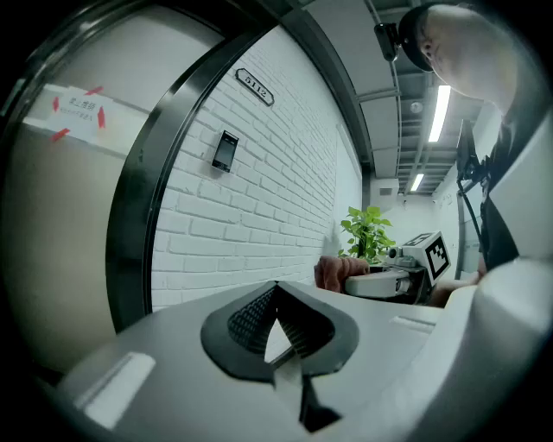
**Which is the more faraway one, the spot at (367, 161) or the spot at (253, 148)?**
spot at (367, 161)

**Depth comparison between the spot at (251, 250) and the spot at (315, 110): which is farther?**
spot at (315, 110)

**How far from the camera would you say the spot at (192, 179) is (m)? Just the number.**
0.375

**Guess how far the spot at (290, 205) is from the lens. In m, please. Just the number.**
0.780

